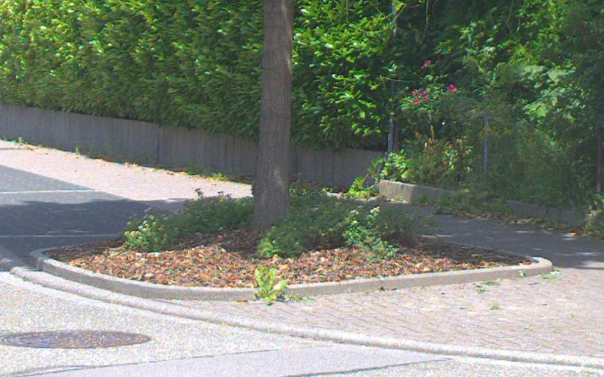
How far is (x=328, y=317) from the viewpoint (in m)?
13.4

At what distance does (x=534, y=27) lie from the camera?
22049 millimetres

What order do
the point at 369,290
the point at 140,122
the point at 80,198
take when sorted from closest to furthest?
the point at 369,290 < the point at 80,198 < the point at 140,122

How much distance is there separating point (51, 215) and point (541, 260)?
5.80 meters

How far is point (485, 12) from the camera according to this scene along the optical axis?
22.3 metres

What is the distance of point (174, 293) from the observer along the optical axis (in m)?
14.1

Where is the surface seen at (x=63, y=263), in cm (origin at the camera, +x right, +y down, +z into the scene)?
(-151, 47, 1575)

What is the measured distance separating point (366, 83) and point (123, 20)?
723 cm

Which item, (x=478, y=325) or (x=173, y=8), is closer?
(x=478, y=325)

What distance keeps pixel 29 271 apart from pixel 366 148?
8.74m

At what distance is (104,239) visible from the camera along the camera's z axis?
18.0 meters

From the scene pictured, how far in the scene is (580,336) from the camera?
42.1ft

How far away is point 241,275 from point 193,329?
1565 mm

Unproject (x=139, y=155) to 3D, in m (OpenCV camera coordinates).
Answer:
(-1.96, -0.39, 29.95)

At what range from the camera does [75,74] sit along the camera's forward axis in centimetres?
3393

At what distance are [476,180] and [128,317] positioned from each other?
9.28 metres

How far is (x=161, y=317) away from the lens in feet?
44.0

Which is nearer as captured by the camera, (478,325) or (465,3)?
(478,325)

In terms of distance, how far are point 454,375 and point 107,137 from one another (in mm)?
21564

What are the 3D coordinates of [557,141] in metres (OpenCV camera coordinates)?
(2.12, -0.39, 20.66)

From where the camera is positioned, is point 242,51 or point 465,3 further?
point 242,51

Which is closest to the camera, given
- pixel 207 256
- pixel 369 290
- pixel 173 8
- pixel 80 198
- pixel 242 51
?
pixel 369 290

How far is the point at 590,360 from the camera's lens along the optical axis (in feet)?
39.0
